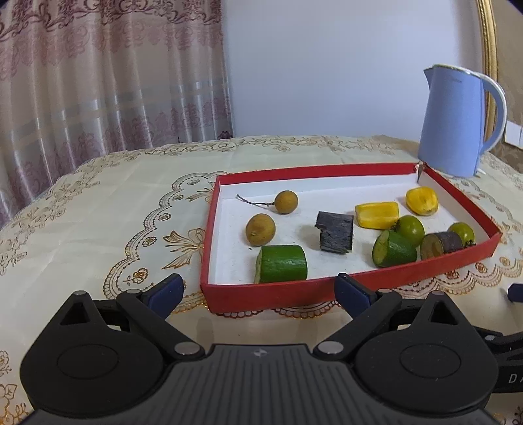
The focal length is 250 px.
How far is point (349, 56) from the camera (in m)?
0.909
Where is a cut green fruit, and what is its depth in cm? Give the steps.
Location: (278, 263)
Edges: (256, 264), (306, 262)
Size in the image = √((306 − 256)² + (264 − 262)²) = 50 px
True size ≈ 3.7 cm
Distance from the camera = focal length × true size ÷ size in the image = 250 × 3.7 ÷ 50 = 18.5 cm
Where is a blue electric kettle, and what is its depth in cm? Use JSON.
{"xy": [453, 146], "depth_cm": 36.6}
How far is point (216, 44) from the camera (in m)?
1.043
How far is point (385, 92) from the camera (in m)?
0.939
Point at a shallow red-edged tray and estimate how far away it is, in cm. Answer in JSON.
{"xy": [362, 182], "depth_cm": 32.7}
